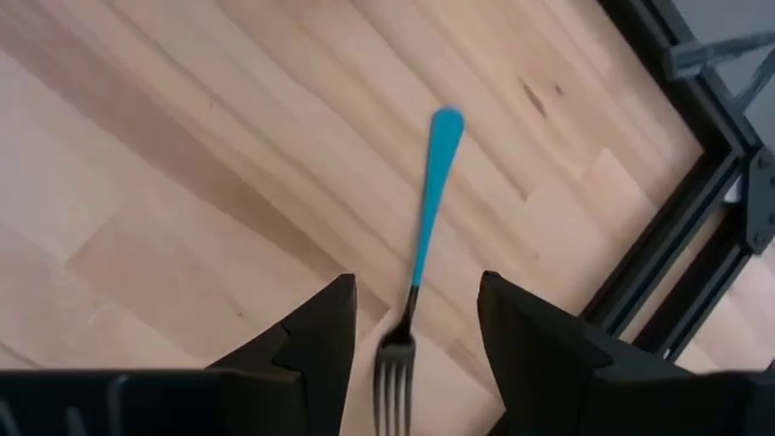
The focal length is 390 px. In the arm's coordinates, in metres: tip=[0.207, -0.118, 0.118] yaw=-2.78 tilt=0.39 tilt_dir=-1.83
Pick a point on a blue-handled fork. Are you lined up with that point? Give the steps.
Blue-handled fork: at (426, 228)
Where the gripper would land: (352, 241)
Offset right in the picture: about 0.047 m
Offset up in the picture: about 0.007 m
Picture right, in the arm's axes = (cos(yaw), sin(yaw)) = (cos(-2.78), sin(-2.78)) = (-0.935, -0.354)
Picture up, in the arm's axes = (-sin(yaw), cos(yaw)) = (0.354, -0.935)
Move = offset right * picture right + offset up * picture up = 0.047 * (-0.935, -0.354) + 0.007 * (0.354, -0.935) = (-0.041, -0.023) m
New position = tip + move = (0.207, -0.118) + (-0.041, -0.023) = (0.166, -0.141) m
Length of the move = sqrt((-0.041)^2 + (-0.023)^2) = 0.047 m
Lined up (within 0.02 m)? 0.047 >= 0.02, so no
